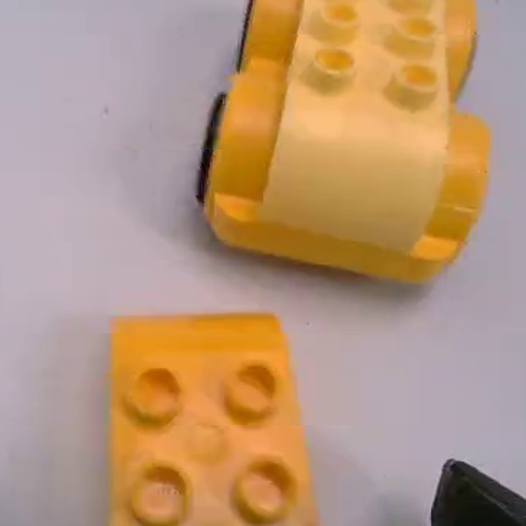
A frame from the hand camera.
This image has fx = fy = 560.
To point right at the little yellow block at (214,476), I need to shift 0.3 centimeters right and 1.0 centimeters up.
